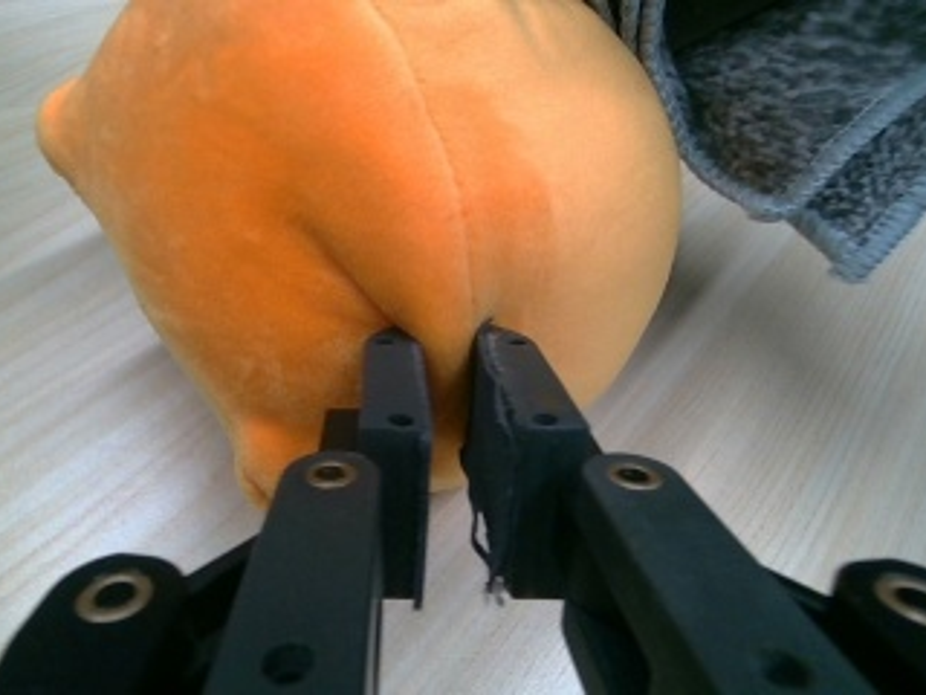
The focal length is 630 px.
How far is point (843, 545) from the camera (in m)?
0.173
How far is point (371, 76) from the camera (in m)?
0.085
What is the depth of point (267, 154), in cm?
9.0
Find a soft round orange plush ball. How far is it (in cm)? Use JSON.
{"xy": [357, 189], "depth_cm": 8.7}
